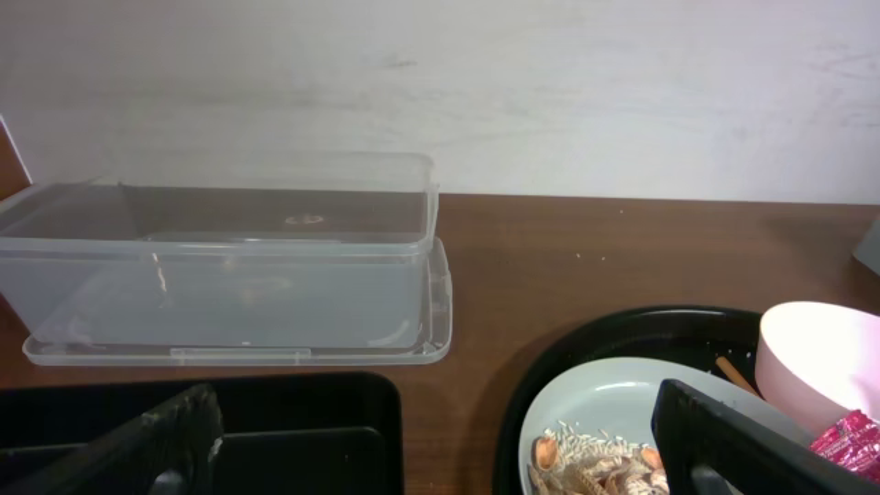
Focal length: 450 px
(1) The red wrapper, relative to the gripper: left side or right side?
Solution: Right
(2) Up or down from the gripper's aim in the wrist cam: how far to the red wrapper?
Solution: 12.4 cm down
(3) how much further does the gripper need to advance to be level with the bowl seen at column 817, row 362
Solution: 19.2 cm
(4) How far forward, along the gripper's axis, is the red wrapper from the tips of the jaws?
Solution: 9.4 cm
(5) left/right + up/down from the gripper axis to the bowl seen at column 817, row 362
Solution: 28.5 cm right / 15.2 cm down
